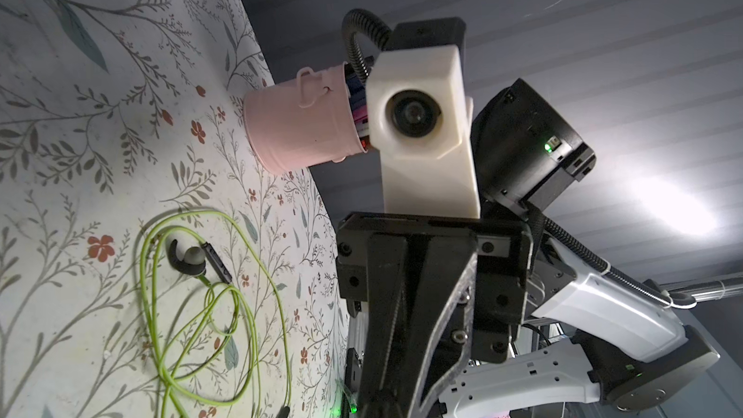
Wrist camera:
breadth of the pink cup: 11.5 centimetres
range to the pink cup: 32.9 centimetres
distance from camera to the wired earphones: 21.1 centimetres
